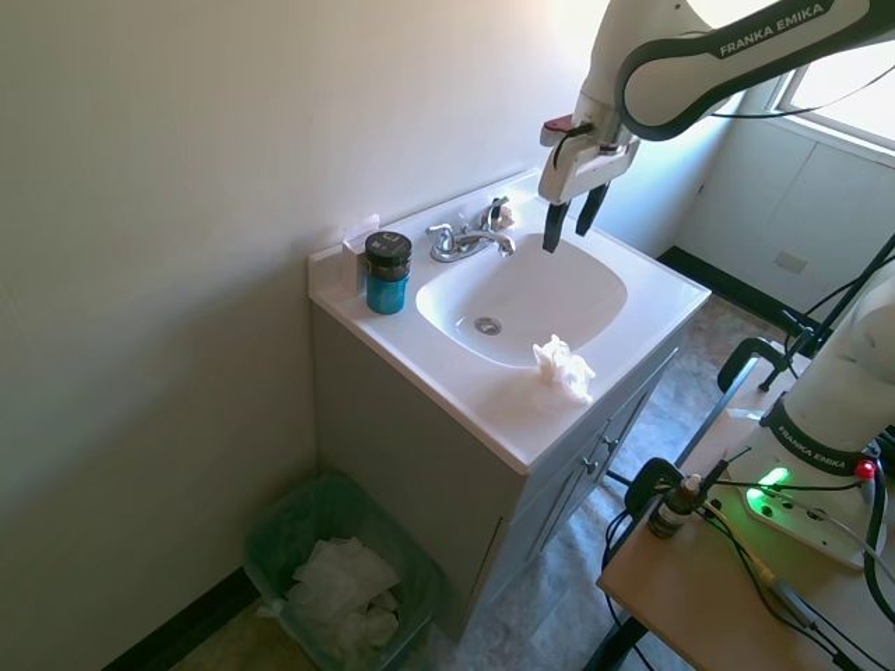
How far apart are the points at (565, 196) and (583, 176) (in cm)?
3.9
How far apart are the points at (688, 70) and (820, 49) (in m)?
0.11
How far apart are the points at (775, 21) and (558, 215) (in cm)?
33.4
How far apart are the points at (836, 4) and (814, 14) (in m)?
0.02
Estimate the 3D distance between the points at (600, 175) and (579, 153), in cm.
9.3
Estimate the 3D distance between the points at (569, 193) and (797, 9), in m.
0.31
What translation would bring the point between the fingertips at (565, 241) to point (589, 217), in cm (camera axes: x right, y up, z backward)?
3.7, 3.7, 0.2
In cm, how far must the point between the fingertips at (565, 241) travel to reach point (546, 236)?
5.6
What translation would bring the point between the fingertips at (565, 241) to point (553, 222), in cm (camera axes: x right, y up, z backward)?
-3.3, 1.5, 6.7
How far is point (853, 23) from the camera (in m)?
0.47
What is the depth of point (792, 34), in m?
0.49
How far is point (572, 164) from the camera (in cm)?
69.3
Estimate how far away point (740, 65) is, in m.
0.52
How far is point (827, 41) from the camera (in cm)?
48.0
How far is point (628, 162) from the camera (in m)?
0.82
